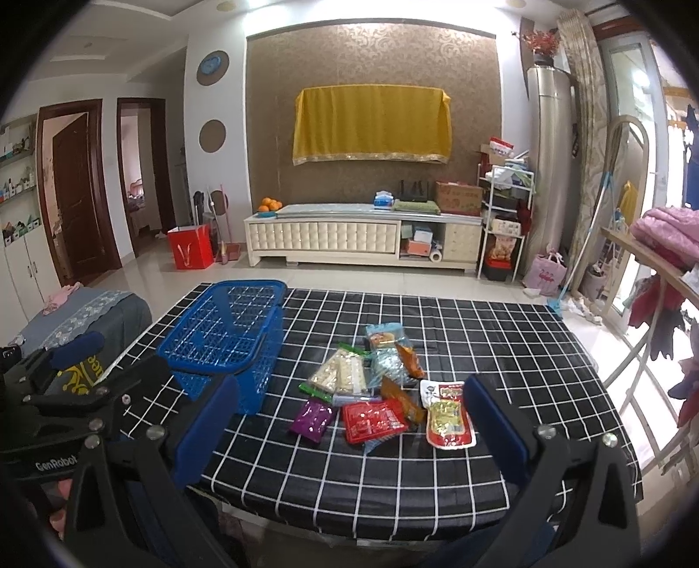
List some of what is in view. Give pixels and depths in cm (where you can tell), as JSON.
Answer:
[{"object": "empty blue mesh basket", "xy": [227, 337]}, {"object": "white grid", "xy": [481, 332], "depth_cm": 56.9}, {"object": "pale cracker pack", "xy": [341, 376], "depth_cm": 43.2}]

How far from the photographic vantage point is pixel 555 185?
1.332 m

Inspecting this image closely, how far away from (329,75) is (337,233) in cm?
129.2

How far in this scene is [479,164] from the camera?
1699 mm

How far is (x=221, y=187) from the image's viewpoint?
2.029 m

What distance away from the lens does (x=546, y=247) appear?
1538mm

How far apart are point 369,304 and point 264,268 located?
1.468m

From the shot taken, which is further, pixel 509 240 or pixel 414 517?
pixel 509 240

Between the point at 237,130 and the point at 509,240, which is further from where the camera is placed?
the point at 237,130

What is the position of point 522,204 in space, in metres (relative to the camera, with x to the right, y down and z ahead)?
(1.175, -0.638, 1.479)

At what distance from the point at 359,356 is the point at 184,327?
12.95 inches

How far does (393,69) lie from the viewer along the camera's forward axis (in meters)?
1.442

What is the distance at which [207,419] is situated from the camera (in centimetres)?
7.8

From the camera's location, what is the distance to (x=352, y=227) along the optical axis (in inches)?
69.89

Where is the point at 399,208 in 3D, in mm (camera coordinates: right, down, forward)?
(327, -598, 1704)

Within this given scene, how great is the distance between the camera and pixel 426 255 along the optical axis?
1826mm

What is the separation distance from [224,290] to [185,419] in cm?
50.6

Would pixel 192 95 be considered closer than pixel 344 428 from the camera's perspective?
No
